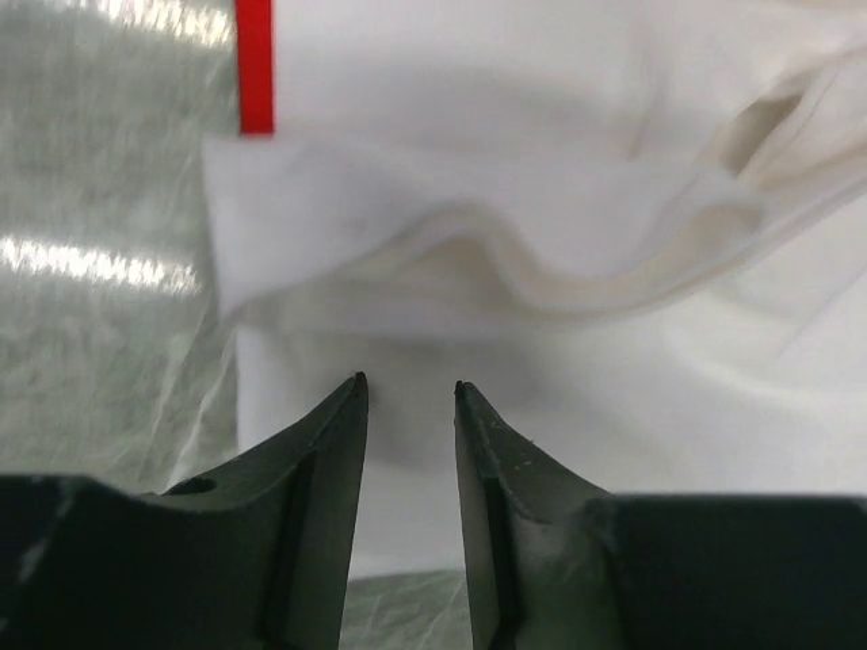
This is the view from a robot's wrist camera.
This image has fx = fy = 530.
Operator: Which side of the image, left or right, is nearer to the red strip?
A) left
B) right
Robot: A
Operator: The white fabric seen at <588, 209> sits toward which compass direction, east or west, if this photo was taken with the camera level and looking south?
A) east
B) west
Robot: B
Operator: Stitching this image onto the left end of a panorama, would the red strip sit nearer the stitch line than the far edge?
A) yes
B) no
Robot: B
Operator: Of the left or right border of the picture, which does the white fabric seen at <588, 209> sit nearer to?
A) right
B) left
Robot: A
